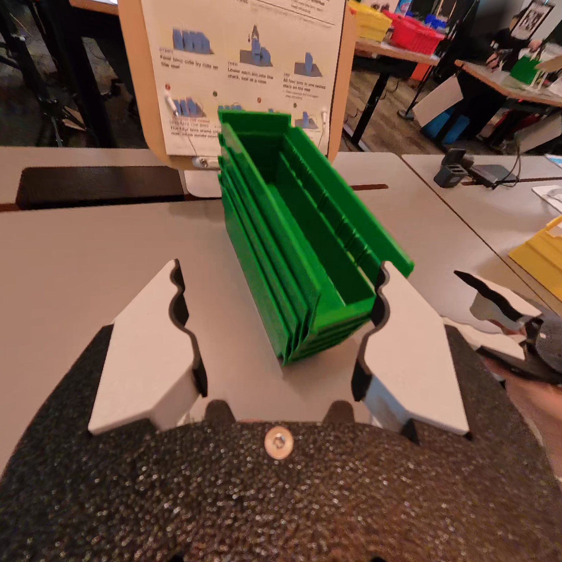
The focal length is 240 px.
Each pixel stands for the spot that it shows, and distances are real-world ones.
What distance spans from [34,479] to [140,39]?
0.439 m

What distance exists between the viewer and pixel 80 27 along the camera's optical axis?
1.057 metres

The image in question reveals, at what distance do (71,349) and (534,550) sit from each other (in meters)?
0.388

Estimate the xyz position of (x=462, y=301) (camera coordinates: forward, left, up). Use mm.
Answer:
(477, -367, -42)

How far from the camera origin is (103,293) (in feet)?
1.088

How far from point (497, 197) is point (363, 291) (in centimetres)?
86.5

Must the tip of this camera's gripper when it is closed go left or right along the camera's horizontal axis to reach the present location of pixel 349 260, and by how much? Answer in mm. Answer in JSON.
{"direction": "right", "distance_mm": 80}

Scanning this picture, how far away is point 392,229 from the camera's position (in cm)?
55.8

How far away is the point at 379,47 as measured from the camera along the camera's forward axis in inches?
57.37

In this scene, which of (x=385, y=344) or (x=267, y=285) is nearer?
(x=385, y=344)

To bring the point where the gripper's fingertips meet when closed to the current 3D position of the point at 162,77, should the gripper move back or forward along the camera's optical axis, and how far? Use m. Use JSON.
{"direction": "forward", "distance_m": 0.165}

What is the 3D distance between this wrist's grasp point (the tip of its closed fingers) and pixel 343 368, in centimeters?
25.9

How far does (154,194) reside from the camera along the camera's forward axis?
0.455 metres

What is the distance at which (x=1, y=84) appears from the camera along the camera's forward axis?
5.431 feet

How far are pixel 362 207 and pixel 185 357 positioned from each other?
232 millimetres

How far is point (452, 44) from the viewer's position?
2.613 metres

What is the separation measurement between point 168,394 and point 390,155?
0.920 metres

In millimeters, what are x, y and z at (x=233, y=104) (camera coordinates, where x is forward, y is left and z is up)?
(362, 73, 271)

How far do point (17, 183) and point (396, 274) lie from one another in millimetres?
601

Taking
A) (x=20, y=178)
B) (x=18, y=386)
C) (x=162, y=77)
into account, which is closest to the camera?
(x=18, y=386)

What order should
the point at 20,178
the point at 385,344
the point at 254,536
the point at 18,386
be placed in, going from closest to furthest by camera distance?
the point at 254,536 → the point at 385,344 → the point at 18,386 → the point at 20,178

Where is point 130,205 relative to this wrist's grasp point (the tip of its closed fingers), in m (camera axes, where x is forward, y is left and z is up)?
(0.275, 0.273, 0.122)

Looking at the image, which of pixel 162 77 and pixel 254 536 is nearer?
pixel 254 536

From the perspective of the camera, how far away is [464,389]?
64mm

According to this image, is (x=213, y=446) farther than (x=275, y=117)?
No

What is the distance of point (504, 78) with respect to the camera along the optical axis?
2459mm

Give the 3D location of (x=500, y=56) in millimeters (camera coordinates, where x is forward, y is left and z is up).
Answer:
(2504, -2330, 2383)
